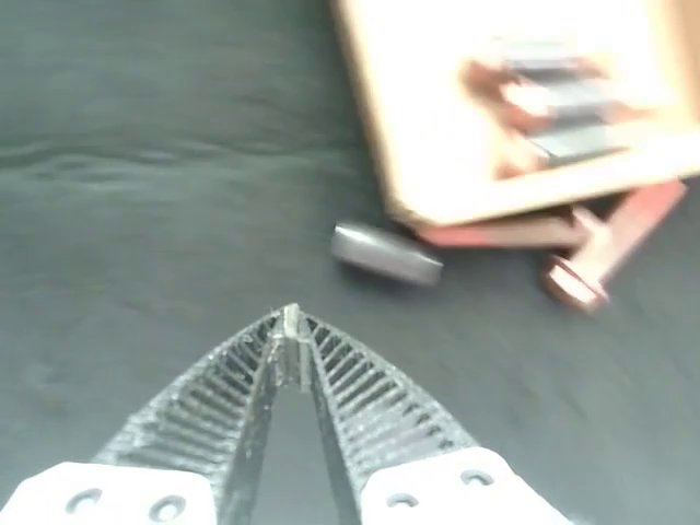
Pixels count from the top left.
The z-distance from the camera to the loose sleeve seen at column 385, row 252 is 7 inches.
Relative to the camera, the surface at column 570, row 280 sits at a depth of 8 inches.
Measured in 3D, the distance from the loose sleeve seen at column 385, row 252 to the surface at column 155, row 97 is 4 inches.
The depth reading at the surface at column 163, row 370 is 7 inches.
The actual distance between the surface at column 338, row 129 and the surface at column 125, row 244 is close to 4 inches.
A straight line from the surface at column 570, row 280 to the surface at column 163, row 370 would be 6 inches long.
